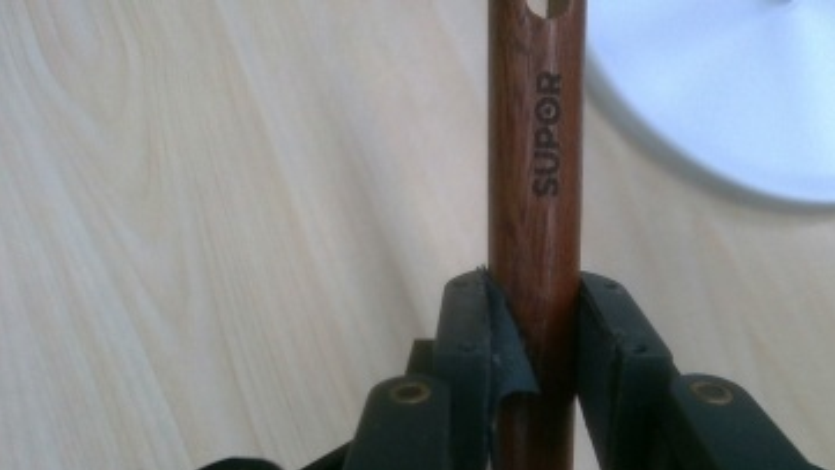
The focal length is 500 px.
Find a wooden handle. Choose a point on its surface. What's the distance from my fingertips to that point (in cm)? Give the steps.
Where the fingertips would meet: pixel (522, 307), depth ~ 11.2 cm
Wooden handle: pixel (535, 42), depth ~ 8.7 cm
Forward = object depth - fingertip depth = 8.7 - 11.2 = -2.5 cm
Right of the fingertips ~ 0.0 cm
Down from the fingertips ~ -4.7 cm
Total distance = sqrt(forward**2 + right**2 + down**2) = sqrt((-2.5)**2 + 0.0**2 + (-4.7)**2) = 5.3 cm
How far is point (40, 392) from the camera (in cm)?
15.8
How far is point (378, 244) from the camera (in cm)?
18.5
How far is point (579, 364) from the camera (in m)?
0.094
